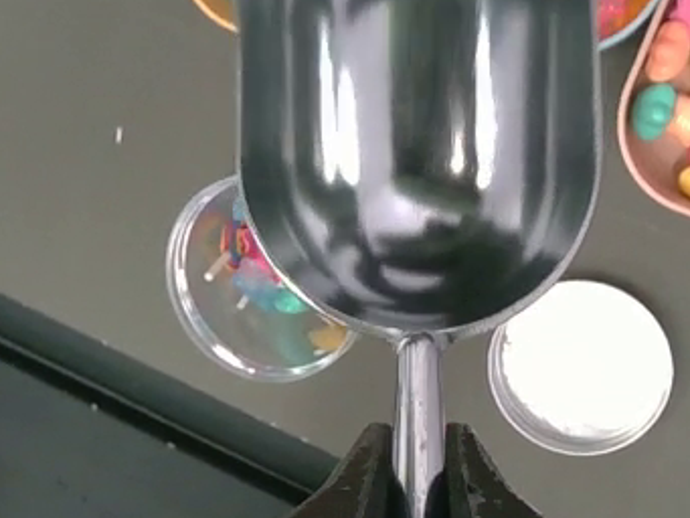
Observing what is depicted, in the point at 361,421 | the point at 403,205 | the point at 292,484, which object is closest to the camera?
the point at 403,205

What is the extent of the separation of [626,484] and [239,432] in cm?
21.8

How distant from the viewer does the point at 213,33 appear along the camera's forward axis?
0.411 meters

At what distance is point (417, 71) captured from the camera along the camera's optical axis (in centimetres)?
12.3

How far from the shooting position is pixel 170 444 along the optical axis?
469mm

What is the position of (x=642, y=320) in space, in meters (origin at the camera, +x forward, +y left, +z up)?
(0.353, -0.137, -0.028)

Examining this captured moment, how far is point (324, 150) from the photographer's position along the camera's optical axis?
126 millimetres

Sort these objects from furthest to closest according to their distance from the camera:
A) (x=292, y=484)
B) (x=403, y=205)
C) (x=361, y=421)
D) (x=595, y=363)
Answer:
1. (x=292, y=484)
2. (x=361, y=421)
3. (x=595, y=363)
4. (x=403, y=205)

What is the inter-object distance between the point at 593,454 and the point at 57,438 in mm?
319

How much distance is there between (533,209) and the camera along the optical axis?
0.406 feet

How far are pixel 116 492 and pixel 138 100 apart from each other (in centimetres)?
23.1

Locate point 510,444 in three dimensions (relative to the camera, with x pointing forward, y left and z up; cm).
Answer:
(39.5, -8.5, -9.5)

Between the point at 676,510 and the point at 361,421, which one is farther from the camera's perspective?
the point at 361,421

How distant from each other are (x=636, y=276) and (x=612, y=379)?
0.051m

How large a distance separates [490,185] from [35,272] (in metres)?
0.410

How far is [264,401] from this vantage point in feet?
1.455

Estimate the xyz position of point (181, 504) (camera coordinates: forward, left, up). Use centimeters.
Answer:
(47.2, 9.6, -14.6)

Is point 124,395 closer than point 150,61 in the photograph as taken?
No

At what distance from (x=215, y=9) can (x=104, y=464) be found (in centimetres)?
27.5

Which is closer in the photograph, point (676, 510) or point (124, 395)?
point (676, 510)

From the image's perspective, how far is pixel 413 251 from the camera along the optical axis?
0.403 ft

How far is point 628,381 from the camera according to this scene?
362 millimetres

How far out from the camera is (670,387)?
35.2 cm
